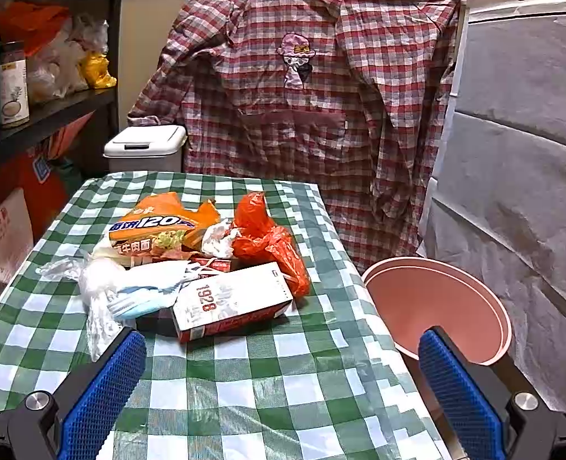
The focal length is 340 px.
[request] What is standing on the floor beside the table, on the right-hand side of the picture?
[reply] A round, open-topped tub or bin is next to the table on the right.
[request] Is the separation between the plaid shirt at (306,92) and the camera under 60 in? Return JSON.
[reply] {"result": true}
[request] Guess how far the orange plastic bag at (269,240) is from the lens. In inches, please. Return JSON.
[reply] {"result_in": 16.4}
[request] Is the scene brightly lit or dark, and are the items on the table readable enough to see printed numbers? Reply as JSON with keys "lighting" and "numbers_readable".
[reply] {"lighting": "bright", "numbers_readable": true}
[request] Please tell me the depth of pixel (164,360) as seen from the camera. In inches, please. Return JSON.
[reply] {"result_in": 11.5}
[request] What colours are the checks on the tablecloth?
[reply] Green and white
